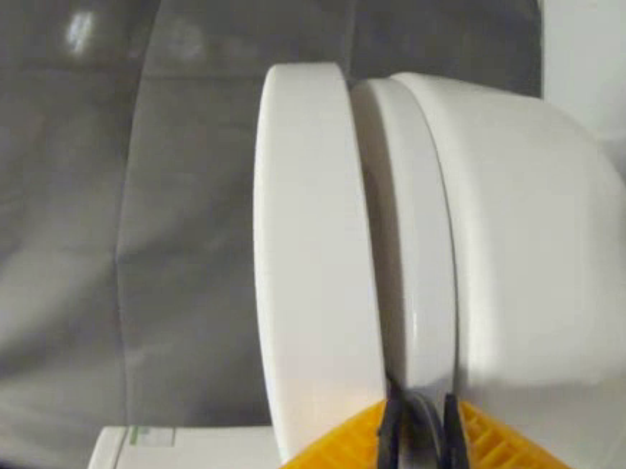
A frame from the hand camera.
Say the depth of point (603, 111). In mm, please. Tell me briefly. Maybe 461 mm.
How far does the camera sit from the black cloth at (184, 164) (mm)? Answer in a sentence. I'd say 676 mm.
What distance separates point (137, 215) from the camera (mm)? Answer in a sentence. I'd say 675 mm.
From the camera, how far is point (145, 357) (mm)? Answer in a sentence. It's about 698 mm away.
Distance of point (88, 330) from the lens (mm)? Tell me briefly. About 683 mm.
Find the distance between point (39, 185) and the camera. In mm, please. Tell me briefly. Roughly 653 mm from the viewpoint.
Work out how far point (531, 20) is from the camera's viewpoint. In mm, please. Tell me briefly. About 666 mm from the camera.
